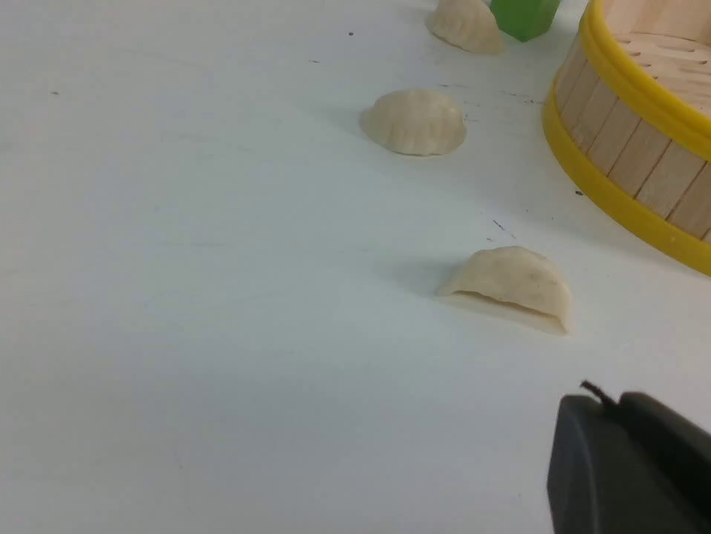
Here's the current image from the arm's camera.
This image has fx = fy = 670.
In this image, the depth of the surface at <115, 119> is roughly 313 millimetres.
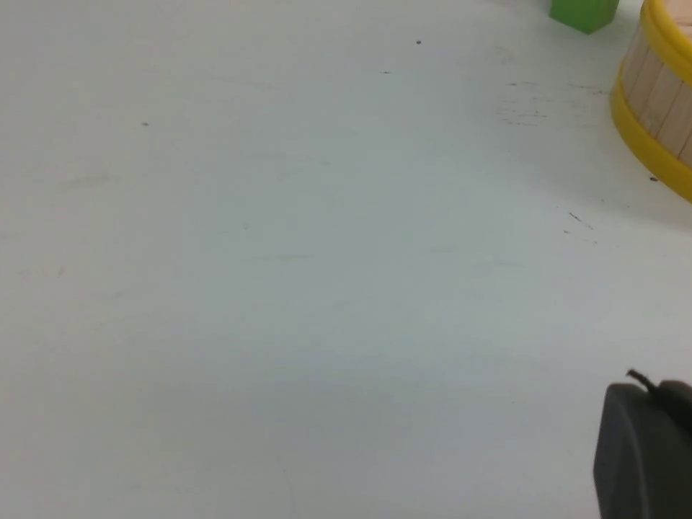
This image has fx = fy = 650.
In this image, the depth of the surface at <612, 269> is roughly 287 millimetres.
